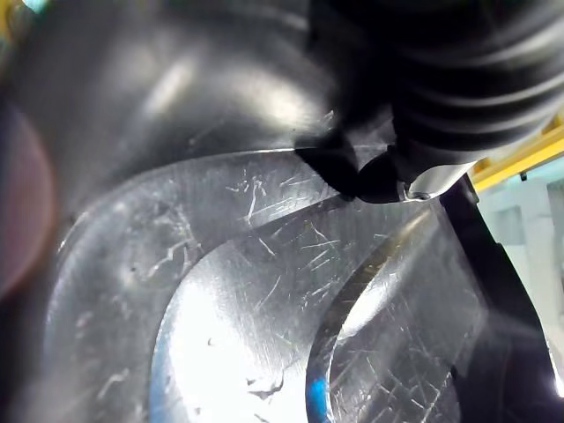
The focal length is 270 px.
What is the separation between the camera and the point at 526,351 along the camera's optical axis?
0.18m

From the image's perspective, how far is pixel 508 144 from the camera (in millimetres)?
67

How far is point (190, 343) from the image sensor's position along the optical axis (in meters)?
0.09

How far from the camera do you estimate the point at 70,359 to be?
0.07 meters

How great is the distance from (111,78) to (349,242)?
0.10 metres

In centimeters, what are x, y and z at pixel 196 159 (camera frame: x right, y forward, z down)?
(-3.7, 10.4, -2.4)

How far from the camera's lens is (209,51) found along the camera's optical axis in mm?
75

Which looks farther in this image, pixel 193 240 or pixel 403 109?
pixel 193 240

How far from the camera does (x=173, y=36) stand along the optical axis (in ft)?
0.23

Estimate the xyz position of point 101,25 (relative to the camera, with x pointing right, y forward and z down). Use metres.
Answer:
(-0.046, 0.065, -0.048)

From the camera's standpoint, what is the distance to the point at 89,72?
72 millimetres

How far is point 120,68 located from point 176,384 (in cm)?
9.7

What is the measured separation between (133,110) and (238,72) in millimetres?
34

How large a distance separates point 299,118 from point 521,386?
0.726 feet

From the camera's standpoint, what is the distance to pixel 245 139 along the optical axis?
0.10 meters

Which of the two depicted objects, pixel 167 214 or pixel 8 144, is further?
pixel 167 214

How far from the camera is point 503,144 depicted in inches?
2.63

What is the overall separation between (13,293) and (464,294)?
252 mm

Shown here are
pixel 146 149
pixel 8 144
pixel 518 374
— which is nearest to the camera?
pixel 8 144

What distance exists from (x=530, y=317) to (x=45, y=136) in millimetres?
287

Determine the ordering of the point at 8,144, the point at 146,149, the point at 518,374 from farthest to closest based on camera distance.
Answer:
the point at 518,374
the point at 146,149
the point at 8,144

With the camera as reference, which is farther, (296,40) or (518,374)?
(518,374)

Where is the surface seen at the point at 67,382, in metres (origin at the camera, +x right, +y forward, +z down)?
(-0.062, 0.073, 0.045)
